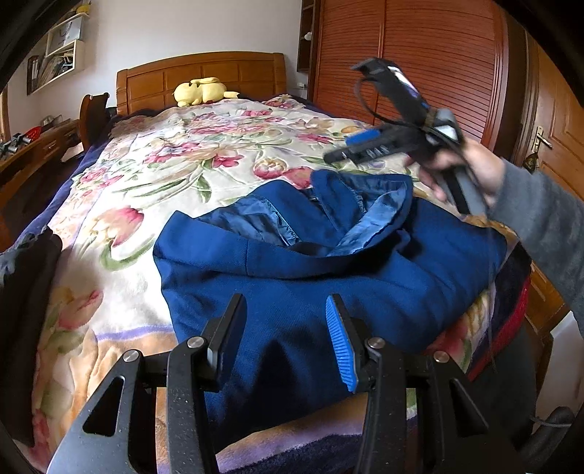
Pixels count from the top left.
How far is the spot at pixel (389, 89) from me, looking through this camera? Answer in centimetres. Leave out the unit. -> 17.4
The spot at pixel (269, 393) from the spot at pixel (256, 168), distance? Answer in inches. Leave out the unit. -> 19.3
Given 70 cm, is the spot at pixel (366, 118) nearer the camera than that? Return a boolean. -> false
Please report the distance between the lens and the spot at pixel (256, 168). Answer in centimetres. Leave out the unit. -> 51.6
